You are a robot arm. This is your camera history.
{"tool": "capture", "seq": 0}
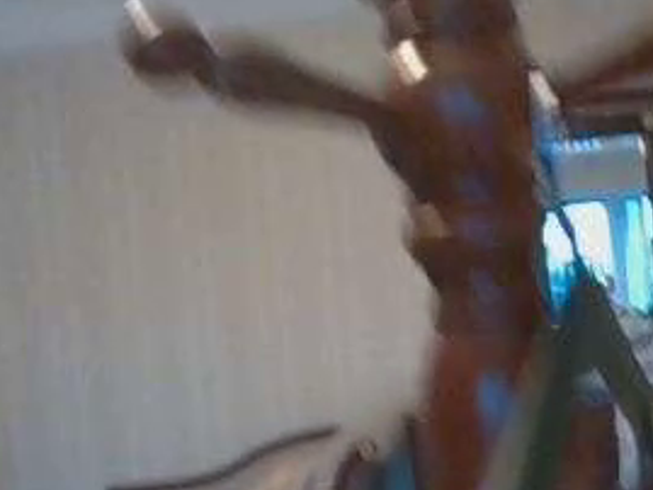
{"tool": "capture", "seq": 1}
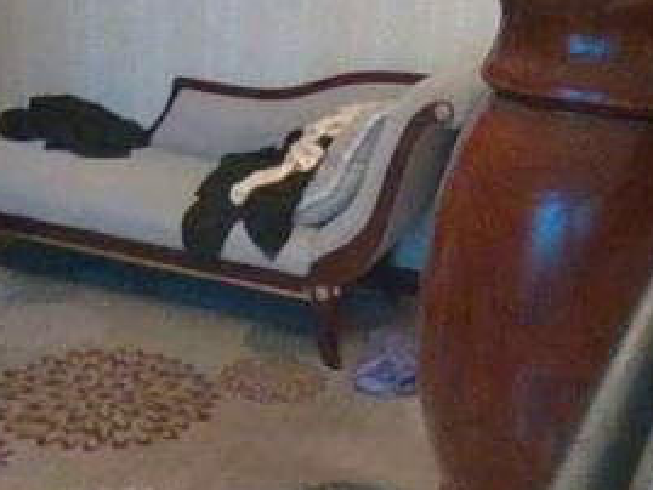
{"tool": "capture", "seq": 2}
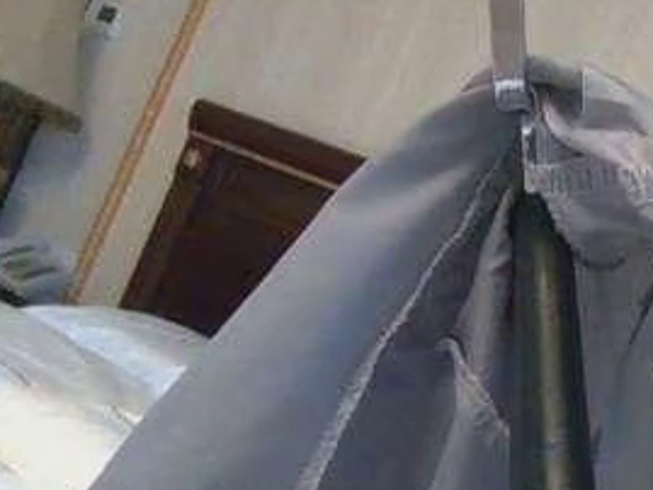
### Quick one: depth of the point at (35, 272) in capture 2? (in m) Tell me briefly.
Depth: 2.39 m.

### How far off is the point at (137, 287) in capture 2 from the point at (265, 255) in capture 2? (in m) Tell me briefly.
approx 0.36 m

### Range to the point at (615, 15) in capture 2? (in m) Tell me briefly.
Depth: 2.02 m.

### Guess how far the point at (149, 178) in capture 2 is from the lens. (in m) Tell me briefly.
2.57 m from the camera.

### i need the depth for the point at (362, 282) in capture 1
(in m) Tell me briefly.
Its depth is about 3.59 m.

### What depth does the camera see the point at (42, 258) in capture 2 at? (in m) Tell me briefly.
It's 2.44 m away.

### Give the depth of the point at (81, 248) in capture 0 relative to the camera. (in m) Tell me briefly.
Somewhere near 3.78 m.

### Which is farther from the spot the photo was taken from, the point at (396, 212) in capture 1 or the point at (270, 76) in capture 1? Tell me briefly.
The point at (270, 76) in capture 1 is the more distant one.

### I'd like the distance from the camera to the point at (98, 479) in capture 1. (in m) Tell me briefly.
Around 2.29 m.

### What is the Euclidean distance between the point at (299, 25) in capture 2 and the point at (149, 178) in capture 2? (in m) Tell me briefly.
~0.55 m

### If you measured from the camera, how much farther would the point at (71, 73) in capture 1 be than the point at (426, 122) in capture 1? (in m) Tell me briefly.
Estimated 1.15 m.

